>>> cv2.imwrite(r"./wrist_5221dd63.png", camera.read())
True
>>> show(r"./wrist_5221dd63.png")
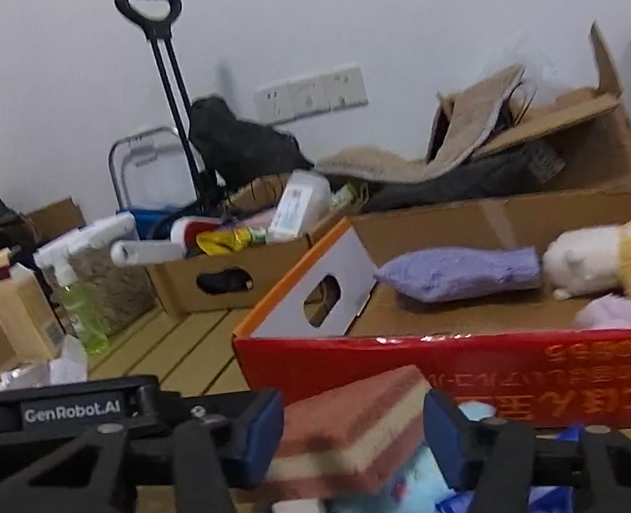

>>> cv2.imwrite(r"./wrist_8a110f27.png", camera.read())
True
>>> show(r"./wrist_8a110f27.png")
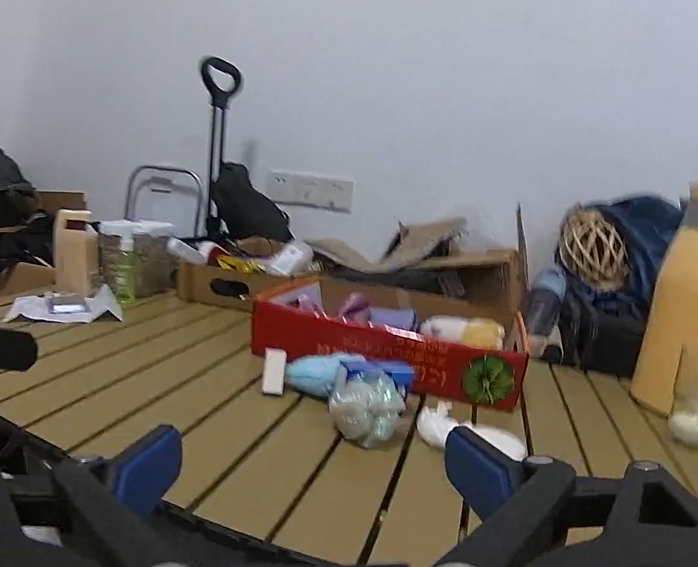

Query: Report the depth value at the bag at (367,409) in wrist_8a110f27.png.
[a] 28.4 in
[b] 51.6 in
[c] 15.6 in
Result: c
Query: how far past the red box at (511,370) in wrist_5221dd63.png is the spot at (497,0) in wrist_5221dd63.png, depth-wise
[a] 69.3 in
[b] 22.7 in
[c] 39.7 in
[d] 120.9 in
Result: b
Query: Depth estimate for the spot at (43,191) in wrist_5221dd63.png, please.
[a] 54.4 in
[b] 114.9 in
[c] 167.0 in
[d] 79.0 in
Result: a
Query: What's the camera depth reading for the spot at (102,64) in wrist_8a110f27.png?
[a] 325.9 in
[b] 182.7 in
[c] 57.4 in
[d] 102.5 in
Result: c
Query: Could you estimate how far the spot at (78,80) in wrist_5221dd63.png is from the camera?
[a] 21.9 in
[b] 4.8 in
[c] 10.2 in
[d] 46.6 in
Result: d
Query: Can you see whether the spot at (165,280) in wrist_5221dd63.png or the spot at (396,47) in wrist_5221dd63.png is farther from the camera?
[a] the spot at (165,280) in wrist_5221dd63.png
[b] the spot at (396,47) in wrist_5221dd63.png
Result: b
